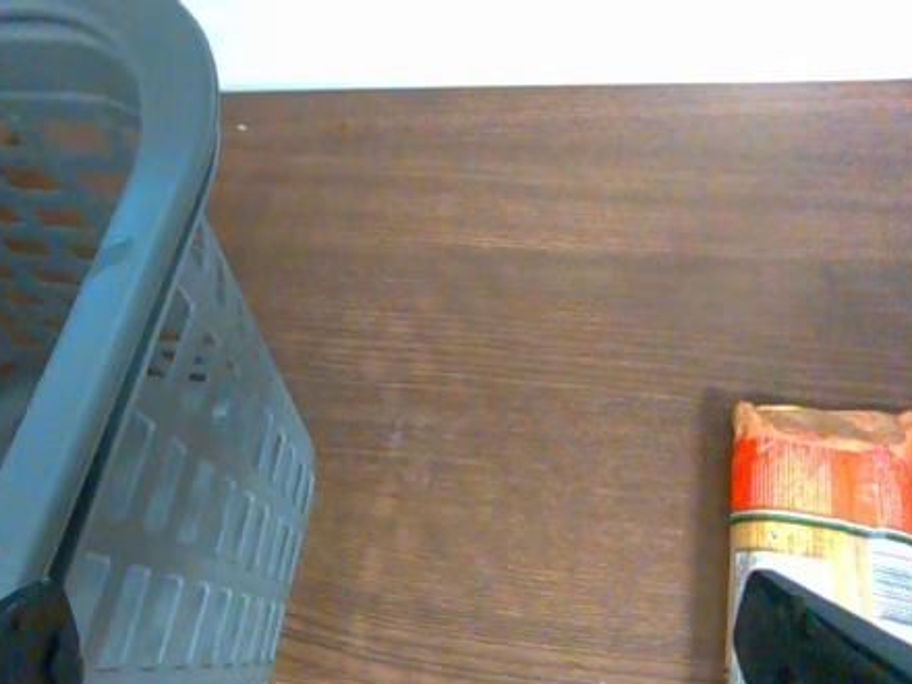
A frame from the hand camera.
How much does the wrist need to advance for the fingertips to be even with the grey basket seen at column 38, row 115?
roughly 17.2 cm
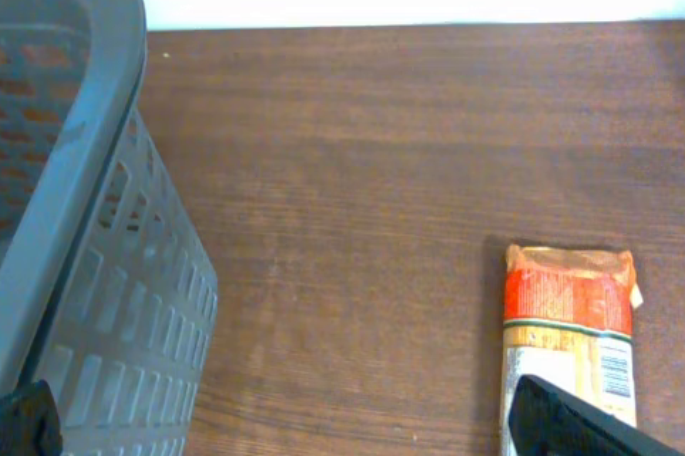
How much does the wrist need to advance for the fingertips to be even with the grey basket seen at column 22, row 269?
roughly 3.5 cm
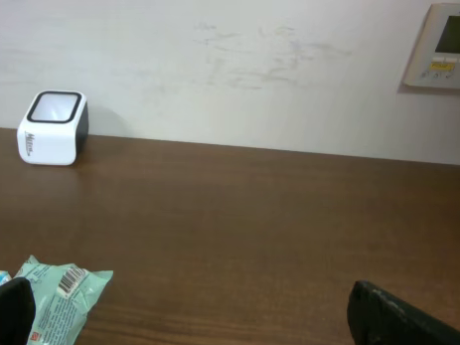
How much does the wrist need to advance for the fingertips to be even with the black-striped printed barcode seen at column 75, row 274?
roughly 14.0 cm
